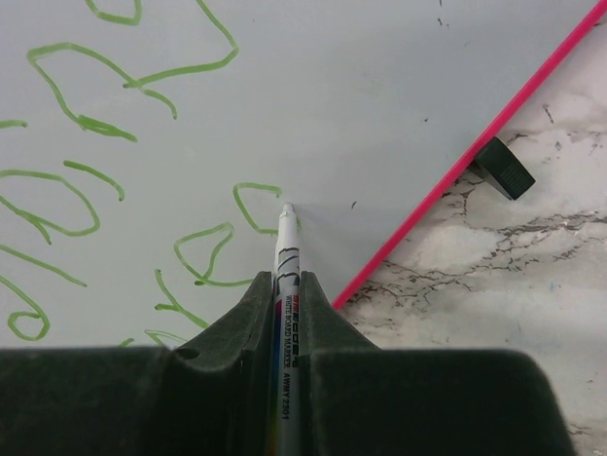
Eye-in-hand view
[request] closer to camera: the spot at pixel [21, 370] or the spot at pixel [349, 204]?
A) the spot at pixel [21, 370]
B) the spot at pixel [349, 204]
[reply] A
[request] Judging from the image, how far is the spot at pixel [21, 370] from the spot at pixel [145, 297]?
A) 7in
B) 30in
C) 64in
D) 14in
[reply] A
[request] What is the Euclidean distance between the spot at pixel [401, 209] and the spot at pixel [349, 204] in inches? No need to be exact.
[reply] 1in
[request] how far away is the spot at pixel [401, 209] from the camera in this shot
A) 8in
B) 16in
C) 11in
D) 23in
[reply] A
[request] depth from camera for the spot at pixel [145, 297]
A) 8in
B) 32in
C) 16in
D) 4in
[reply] A
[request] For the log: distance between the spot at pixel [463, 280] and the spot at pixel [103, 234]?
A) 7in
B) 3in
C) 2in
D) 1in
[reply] A
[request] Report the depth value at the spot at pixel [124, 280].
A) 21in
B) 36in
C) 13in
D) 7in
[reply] D
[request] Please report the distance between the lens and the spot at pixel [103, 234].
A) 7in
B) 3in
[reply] A
